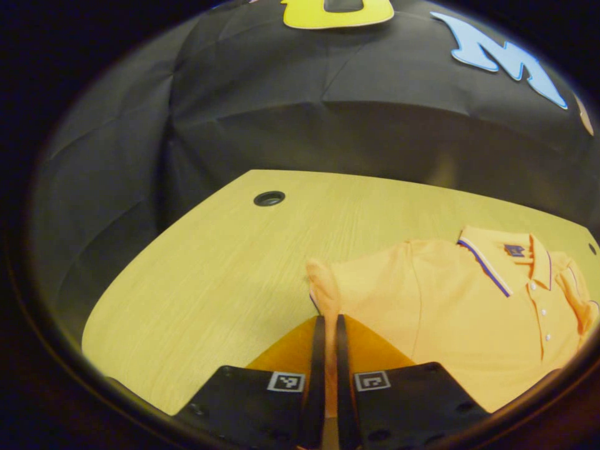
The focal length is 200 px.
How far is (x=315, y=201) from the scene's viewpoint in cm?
31.5

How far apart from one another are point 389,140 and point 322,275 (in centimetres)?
35.7

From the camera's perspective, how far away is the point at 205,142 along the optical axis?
0.568 m

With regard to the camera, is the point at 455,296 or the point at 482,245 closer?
the point at 455,296

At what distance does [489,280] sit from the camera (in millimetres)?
139

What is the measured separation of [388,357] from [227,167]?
0.660m

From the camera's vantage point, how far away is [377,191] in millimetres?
328

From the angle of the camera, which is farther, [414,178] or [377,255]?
[414,178]

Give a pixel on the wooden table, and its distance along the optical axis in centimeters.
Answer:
(210,268), 21.3 centimeters

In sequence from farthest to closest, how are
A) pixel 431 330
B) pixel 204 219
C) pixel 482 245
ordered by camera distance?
pixel 204 219 → pixel 482 245 → pixel 431 330

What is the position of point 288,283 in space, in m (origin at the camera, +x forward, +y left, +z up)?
(0.187, 0.012, -0.064)

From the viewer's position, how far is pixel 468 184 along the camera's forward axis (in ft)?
1.069

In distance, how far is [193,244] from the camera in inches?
9.91

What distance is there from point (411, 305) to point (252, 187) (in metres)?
0.356

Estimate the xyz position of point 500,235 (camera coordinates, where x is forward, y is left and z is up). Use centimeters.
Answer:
(18.1, -29.2, -1.5)

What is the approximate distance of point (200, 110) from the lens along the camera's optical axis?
0.504m

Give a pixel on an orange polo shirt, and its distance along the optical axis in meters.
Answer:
[460,300], 0.133 meters

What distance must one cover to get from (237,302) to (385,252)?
0.166 metres

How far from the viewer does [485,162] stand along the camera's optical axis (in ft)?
0.897
